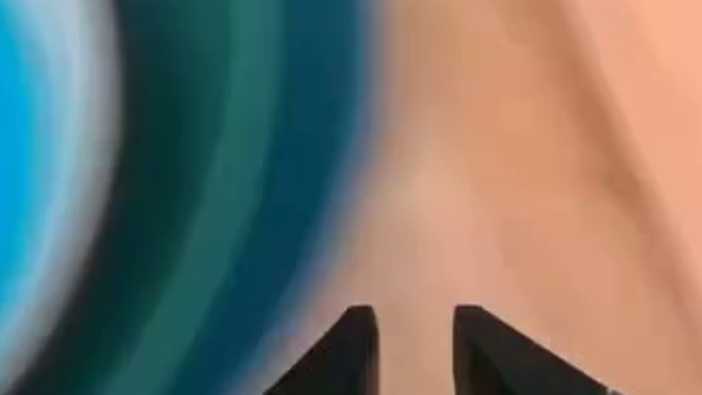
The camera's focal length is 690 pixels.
<question>I'd like to know which is nearer the camera: pixel x=428, y=161 or pixel x=121, y=332.</question>
<answer>pixel x=121, y=332</answer>
<question>distance camera pixel x=453, y=36
(in metres)</question>
<answer>0.175</answer>
<question>I want to know how far pixel x=495, y=305 is from the camera. (in metres)</question>
<answer>0.161</answer>
<question>What's the range from the camera to pixel x=576, y=252? (in metres)</question>
<answer>0.161</answer>
<question>Quick one: depth of pixel x=557, y=284? (in metres)</question>
<answer>0.160</answer>
<question>What depth would a depth sensor at the camera report for pixel x=595, y=9? (in metres)</question>
<answer>0.172</answer>
